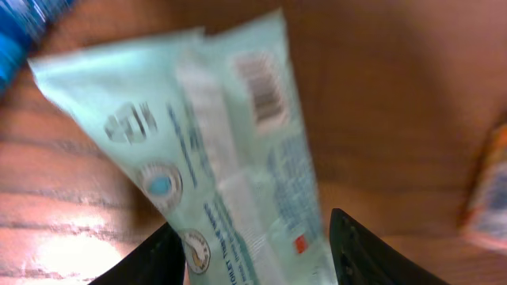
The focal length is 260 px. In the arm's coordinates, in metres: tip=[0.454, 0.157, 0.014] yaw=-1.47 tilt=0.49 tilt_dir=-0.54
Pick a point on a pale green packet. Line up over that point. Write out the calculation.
Pale green packet: pixel (230, 150)
Where the gripper would land: (241, 224)
Offset right in the picture ≈ -0.005 m
Offset up in the picture ≈ 0.030 m
Picture right, in the arm's axes = (cos(yaw), sin(yaw)) = (cos(-1.47), sin(-1.47)) = (0.101, -0.995)
Picture up, in the arm's axes = (-sin(yaw), cos(yaw)) = (0.995, 0.101)
Move = offset right × picture right + offset up × picture up = -0.005 × (0.101, -0.995) + 0.030 × (0.995, 0.101) = (0.029, 0.008) m
Target = tip + move = (0.454, 0.157) + (0.029, 0.008) = (0.483, 0.165) m
Length of the move = √(0.029² + 0.008²) = 0.030 m
Lined up before the move (within 0.02 m)? 0.030 ≥ 0.02, so no
